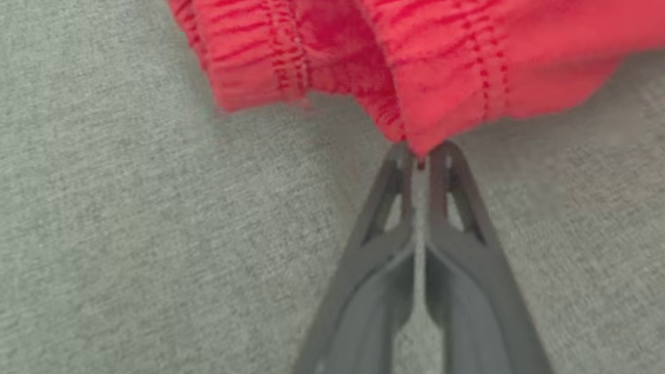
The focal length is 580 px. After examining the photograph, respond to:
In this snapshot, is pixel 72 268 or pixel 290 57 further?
pixel 72 268

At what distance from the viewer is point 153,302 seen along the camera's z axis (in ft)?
0.43

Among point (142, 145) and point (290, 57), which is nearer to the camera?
point (290, 57)

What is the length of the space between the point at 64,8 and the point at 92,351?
106mm

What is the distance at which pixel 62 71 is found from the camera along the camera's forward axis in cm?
16.6

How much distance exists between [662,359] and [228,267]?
0.316 ft

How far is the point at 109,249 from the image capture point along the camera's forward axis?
13.9 cm

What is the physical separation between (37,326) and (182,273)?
0.100 feet

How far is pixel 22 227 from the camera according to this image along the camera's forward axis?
0.14 meters

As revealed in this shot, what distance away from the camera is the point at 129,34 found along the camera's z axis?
17.1 centimetres

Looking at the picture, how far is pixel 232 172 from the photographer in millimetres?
145

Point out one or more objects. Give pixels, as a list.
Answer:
- elastic waistband (437, 47)

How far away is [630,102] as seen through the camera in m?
0.15

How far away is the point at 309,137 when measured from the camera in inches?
5.85

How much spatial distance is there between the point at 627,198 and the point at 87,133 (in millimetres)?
137

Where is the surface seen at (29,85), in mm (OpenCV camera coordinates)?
(-82, -28, 164)

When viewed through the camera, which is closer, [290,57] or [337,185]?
[290,57]

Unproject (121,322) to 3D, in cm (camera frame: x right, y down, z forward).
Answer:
(-4.3, 2.8, 13.1)
